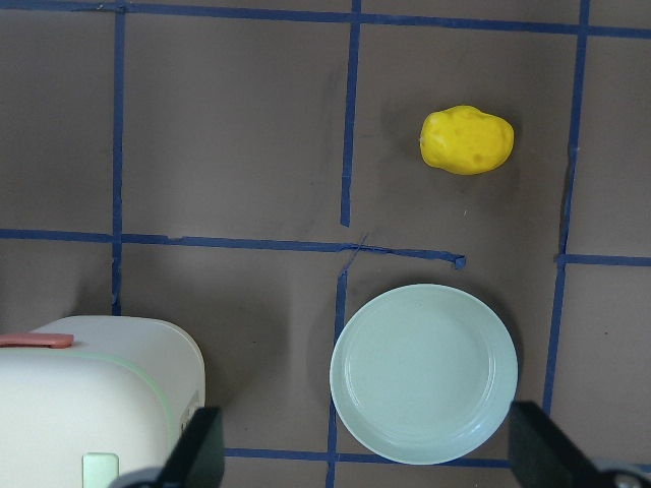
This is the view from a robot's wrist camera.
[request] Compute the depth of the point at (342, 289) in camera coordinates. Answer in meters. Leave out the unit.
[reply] 0.512
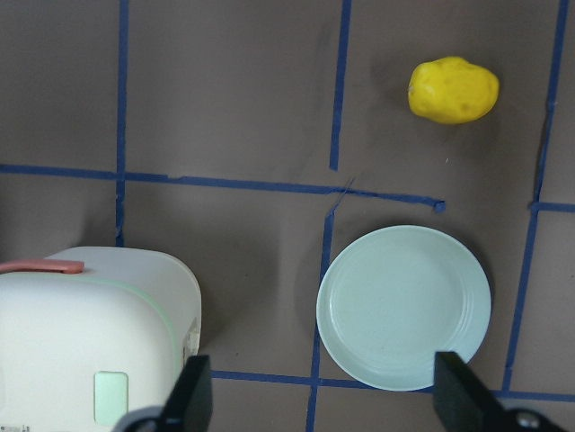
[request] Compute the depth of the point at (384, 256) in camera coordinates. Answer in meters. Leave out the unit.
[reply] 0.477
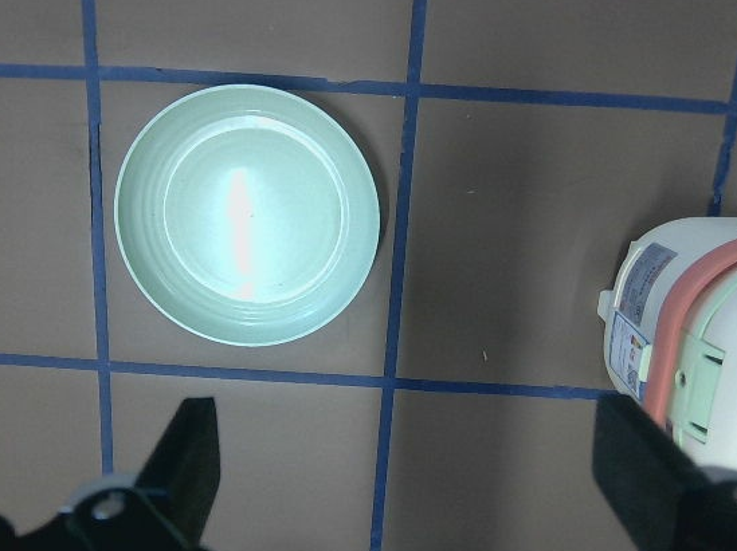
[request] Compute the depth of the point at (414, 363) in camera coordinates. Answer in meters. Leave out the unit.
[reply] 0.515
